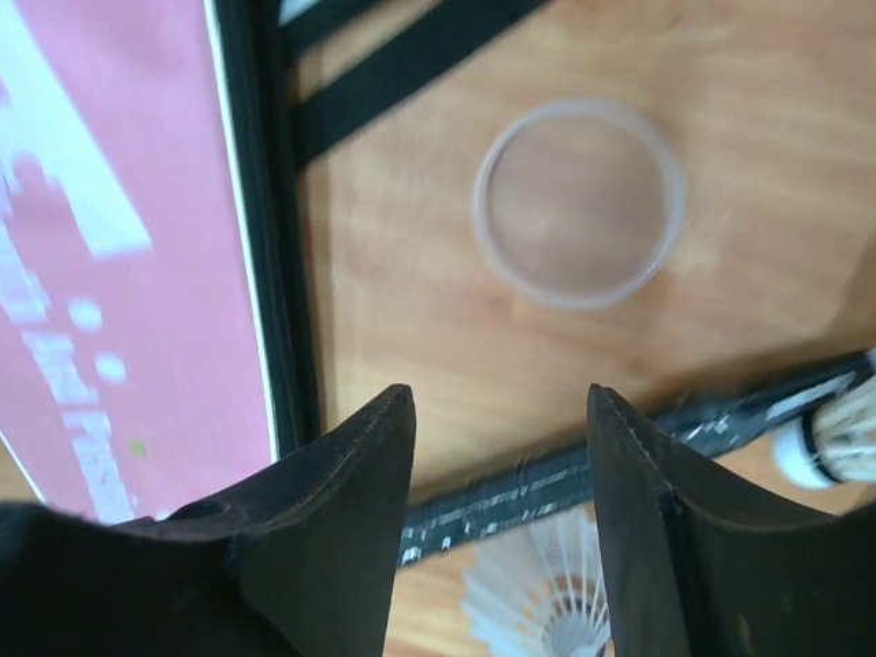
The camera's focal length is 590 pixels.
> Compute the lateral displacement of the white shuttlecock located at column 537, row 596 from the center of the fingertips. Use centimetres.
2.2 to the right
> How far does the white shuttlecock located at column 537, row 596 lie from the point of view of this shot? Use centimetres. Number only.
26.3
